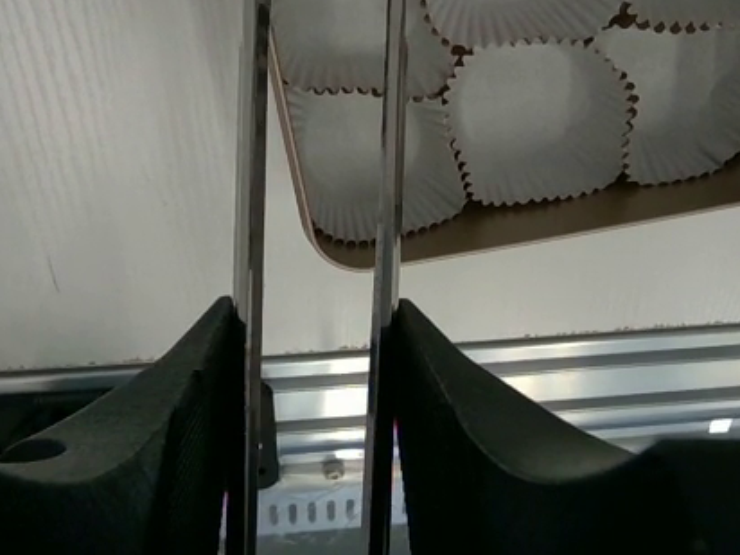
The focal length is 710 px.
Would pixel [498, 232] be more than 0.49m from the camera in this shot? no
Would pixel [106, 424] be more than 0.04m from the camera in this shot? yes
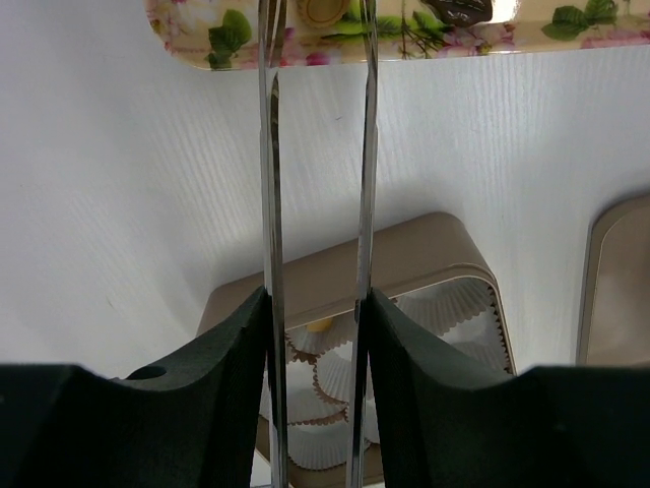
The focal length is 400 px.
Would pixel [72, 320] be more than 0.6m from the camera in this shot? no
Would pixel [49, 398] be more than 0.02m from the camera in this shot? yes
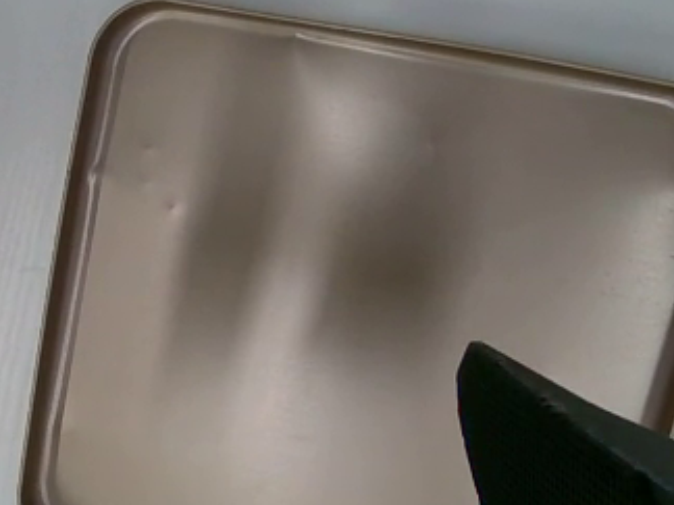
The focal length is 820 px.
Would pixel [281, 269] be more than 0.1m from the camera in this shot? yes
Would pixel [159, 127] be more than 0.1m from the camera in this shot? yes
